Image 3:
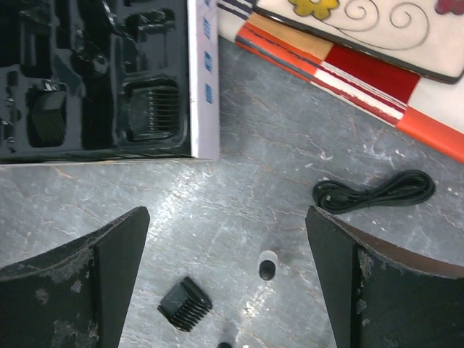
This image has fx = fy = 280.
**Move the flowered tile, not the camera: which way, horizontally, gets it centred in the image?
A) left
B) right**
A

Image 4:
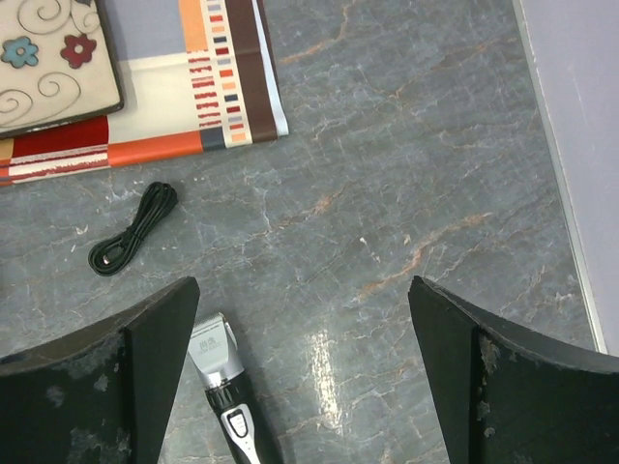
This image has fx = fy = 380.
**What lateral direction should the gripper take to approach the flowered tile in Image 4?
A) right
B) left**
B

